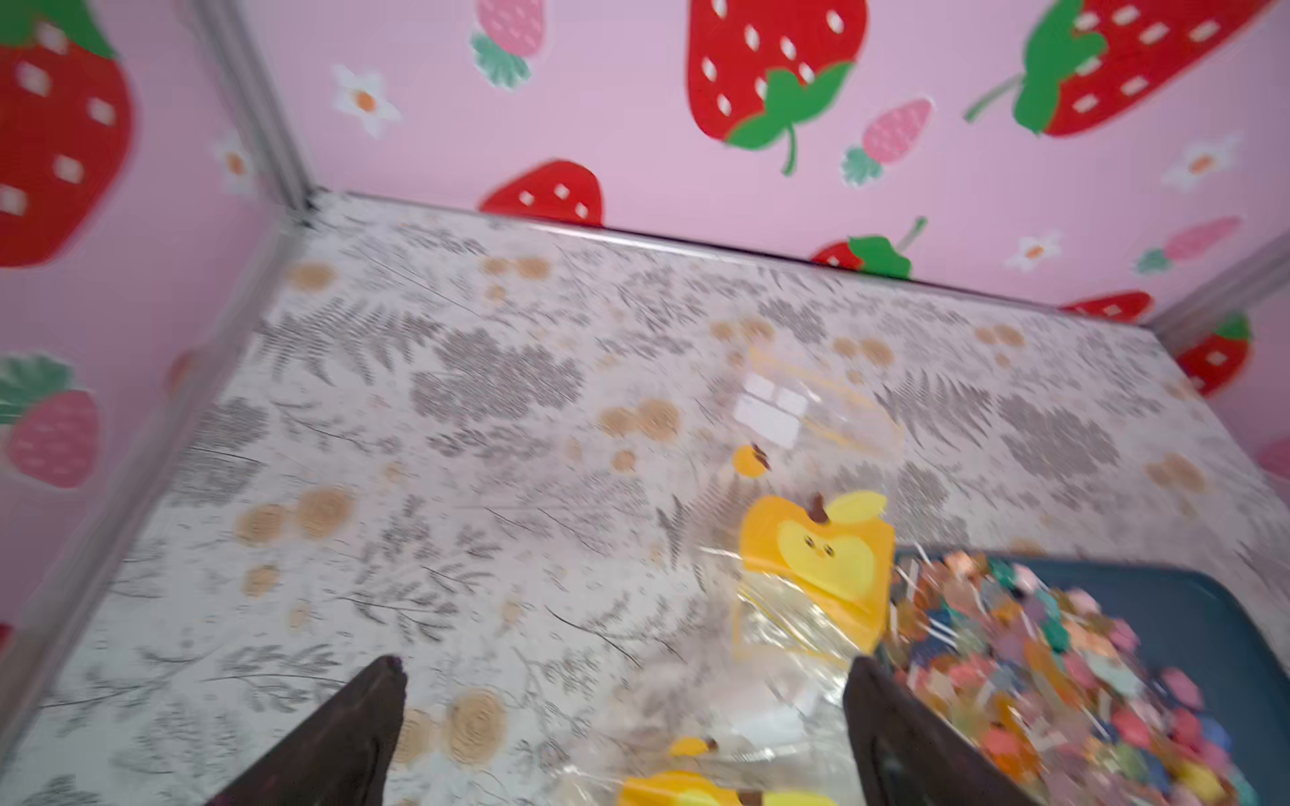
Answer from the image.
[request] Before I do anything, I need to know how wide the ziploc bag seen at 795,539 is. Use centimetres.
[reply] I'd put it at 14.4 centimetres.
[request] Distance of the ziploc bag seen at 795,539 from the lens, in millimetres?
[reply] About 346 millimetres.
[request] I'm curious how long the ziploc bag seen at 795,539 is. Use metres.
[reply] around 0.280 metres
